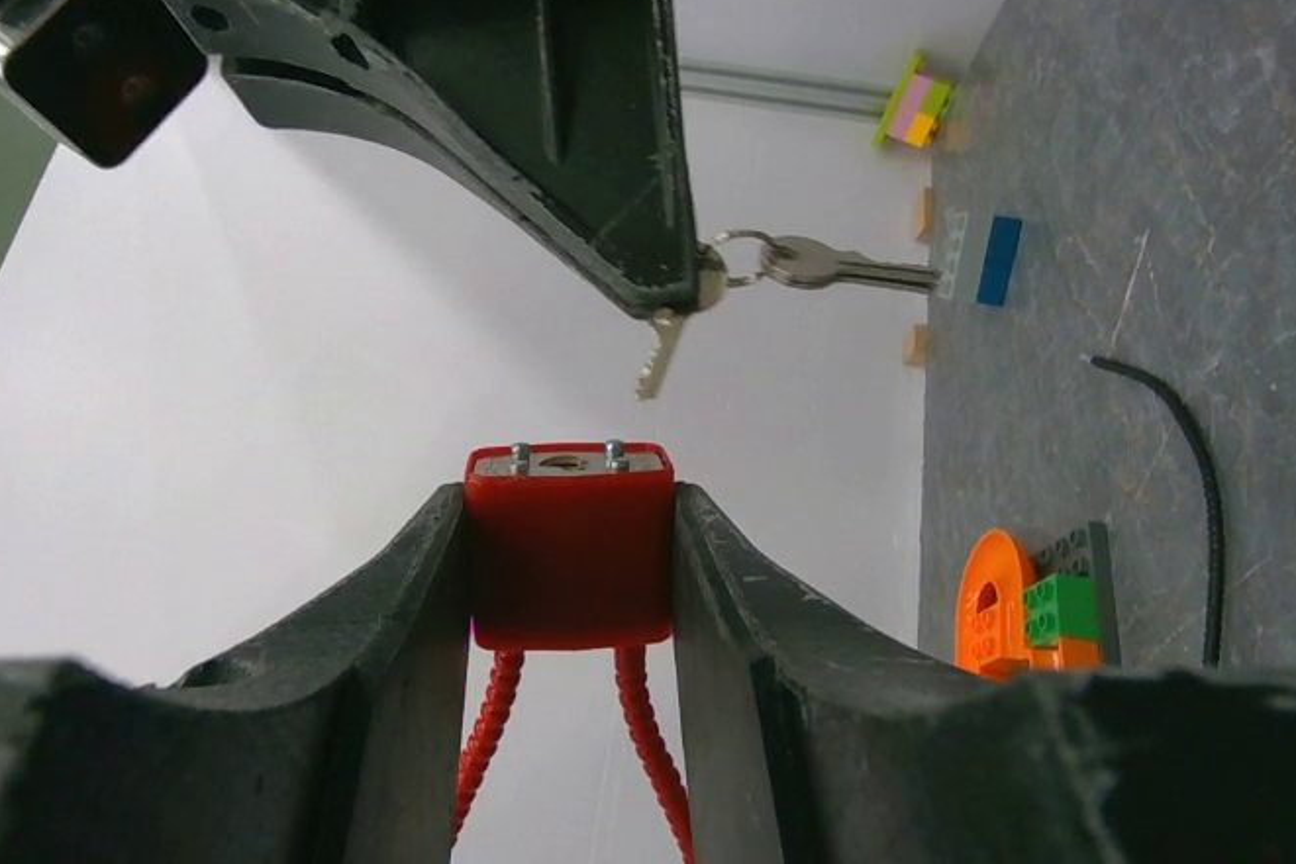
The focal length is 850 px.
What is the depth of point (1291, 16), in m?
0.358
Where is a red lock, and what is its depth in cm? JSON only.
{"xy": [569, 502], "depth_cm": 13.0}
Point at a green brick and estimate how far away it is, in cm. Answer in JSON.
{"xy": [1059, 604], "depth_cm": 41.9}
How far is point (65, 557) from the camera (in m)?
0.755
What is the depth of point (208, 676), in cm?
7.2
